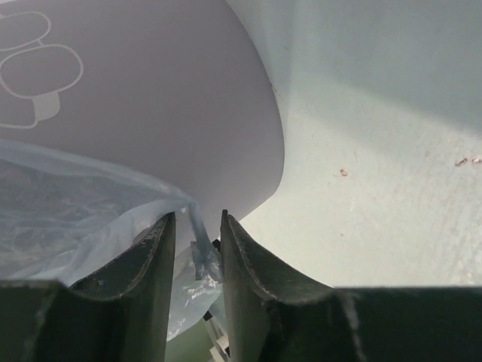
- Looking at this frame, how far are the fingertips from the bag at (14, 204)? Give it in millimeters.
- 75 mm from the fingertips.
